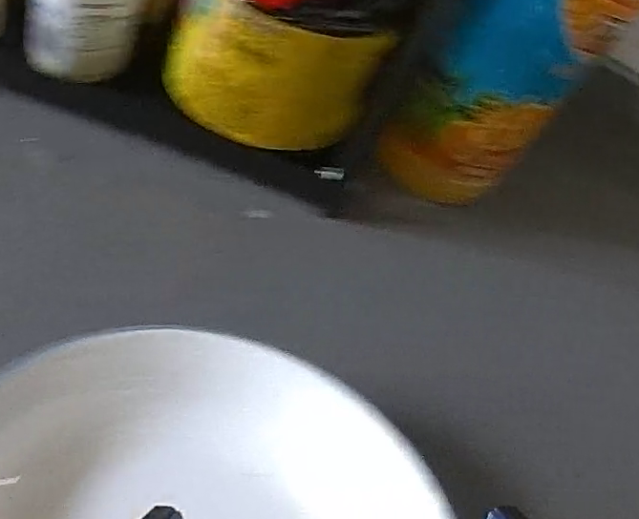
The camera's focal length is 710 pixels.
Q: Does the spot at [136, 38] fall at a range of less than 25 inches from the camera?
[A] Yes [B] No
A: [A] Yes
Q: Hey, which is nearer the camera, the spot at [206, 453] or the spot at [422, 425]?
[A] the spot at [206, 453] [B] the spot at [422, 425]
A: [A] the spot at [206, 453]
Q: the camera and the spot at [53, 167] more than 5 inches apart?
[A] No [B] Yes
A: [B] Yes
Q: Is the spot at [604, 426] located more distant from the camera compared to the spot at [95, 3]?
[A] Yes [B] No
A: [A] Yes
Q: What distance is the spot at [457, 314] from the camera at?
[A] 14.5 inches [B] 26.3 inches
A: [A] 14.5 inches
